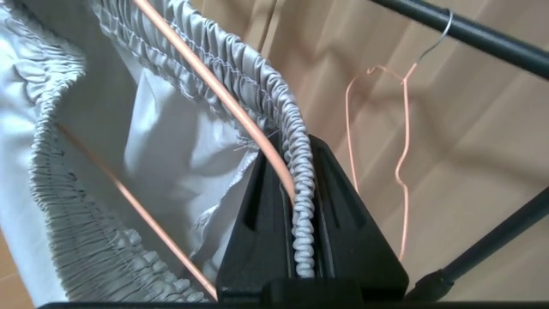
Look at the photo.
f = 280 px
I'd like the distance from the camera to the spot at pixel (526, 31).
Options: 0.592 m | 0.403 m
0.403 m

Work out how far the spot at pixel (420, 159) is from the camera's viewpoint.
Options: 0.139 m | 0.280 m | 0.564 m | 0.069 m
0.564 m

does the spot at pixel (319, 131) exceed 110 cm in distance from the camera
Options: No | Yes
No

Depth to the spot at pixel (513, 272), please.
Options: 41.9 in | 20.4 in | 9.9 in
20.4 in

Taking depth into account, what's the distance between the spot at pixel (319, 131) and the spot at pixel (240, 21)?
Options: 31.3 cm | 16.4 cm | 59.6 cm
31.3 cm

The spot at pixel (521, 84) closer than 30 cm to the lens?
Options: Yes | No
No

